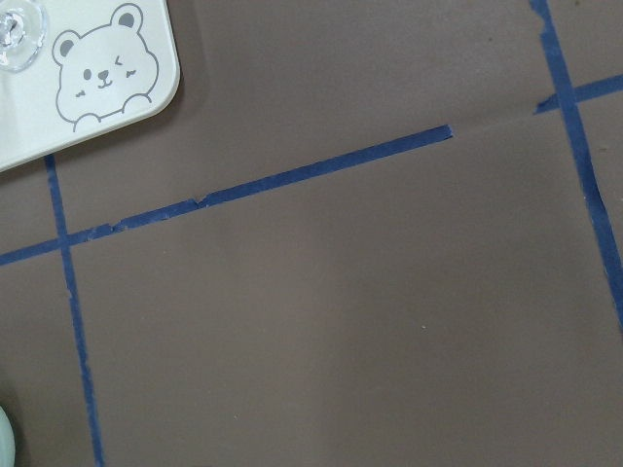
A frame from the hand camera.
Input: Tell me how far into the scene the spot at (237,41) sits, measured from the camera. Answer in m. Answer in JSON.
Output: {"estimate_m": 0.347}
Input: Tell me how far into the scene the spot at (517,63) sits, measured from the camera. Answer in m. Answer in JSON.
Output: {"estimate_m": 0.293}
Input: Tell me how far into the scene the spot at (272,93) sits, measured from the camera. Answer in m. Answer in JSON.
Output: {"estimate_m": 0.338}
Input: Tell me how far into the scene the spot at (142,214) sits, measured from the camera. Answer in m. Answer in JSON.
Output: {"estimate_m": 0.364}
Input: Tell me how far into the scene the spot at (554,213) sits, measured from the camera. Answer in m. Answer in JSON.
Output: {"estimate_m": 0.284}
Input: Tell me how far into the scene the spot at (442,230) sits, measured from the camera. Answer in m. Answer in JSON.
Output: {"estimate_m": 0.302}
